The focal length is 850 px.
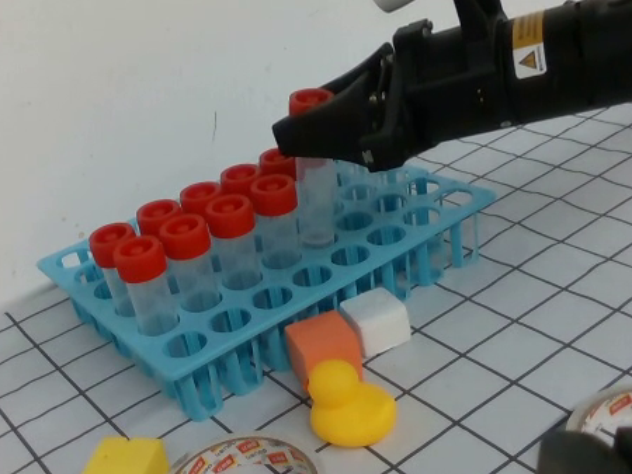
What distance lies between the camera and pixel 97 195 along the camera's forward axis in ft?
2.16

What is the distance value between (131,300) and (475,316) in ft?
0.74

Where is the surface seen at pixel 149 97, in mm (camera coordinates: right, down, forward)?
(-129, -108, 661)

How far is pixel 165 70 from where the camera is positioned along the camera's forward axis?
0.66m

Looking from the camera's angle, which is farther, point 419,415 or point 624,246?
point 624,246

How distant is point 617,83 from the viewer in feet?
1.44

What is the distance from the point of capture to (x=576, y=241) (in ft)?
2.10

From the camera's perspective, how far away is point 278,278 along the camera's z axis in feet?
1.77

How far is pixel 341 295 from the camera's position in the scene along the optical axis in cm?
55.1

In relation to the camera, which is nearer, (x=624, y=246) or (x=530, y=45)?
(x=530, y=45)

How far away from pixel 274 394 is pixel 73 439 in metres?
0.12

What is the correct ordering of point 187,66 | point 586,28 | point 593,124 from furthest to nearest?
point 593,124 → point 187,66 → point 586,28

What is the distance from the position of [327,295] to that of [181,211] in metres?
0.11

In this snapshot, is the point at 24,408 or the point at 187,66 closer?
the point at 24,408

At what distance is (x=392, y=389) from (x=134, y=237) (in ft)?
0.59

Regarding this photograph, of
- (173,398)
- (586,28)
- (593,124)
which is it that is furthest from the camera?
(593,124)

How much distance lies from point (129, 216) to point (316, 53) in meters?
0.22

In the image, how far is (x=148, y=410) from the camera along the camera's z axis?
52.2cm

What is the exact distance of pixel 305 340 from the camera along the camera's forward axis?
50.0 cm

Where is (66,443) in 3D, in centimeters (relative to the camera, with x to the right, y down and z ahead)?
(-14.9, 12.4, 50.4)

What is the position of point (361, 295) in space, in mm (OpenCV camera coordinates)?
(29, 37, 547)

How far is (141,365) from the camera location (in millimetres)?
559

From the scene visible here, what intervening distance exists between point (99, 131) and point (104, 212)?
0.07 metres
